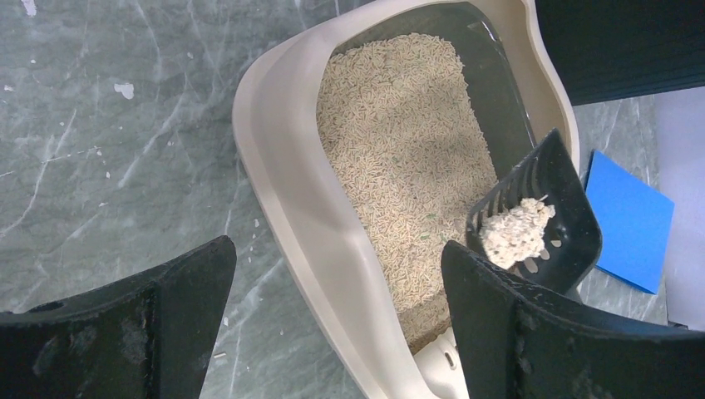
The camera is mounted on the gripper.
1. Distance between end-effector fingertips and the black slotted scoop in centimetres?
17.8 cm
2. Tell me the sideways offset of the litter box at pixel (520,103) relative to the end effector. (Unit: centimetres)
17.2 cm right
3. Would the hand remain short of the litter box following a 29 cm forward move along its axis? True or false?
False
